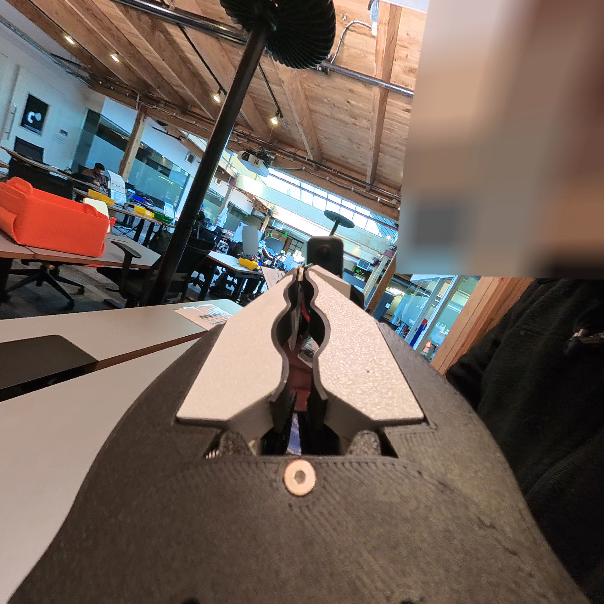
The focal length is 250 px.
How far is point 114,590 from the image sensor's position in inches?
1.46

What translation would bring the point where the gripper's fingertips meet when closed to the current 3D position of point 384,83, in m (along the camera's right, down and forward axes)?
(0.753, -1.977, 2.160)

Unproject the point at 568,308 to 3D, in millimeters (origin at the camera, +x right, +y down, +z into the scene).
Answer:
(272, 7, 258)

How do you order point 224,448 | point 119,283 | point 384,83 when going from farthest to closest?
point 384,83, point 119,283, point 224,448

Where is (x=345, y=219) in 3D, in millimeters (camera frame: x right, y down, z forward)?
(510, -956, 2944)

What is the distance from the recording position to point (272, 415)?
7.1cm

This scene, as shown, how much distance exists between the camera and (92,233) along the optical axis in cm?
158.4

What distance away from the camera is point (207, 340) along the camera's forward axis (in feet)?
0.286

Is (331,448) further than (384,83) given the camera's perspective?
No

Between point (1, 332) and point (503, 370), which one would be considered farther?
point (1, 332)

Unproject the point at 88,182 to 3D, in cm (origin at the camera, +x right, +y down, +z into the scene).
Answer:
(-420.0, -234.9, 498.6)

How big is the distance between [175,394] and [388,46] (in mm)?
3236

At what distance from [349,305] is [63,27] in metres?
7.967

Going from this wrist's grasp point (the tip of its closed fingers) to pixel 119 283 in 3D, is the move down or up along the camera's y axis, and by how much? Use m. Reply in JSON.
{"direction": "up", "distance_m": 0.122}

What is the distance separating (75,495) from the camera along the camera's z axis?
0.247 meters

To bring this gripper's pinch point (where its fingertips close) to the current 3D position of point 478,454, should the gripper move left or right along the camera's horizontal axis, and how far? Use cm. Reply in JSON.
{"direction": "right", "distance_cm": 3.9}

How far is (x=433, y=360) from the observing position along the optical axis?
999 mm

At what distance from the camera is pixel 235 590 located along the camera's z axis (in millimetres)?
37

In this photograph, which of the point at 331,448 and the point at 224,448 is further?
the point at 331,448

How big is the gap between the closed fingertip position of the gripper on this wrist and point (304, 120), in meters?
4.873

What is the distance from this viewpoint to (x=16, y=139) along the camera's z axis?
4.854 m

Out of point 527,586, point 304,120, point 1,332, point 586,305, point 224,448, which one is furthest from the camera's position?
point 304,120

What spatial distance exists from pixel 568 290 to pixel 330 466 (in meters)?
0.357

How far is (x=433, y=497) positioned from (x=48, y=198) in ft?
7.653

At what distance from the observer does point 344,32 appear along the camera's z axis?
247.5 centimetres

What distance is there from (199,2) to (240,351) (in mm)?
4700

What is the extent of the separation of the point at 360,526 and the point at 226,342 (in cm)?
6.2
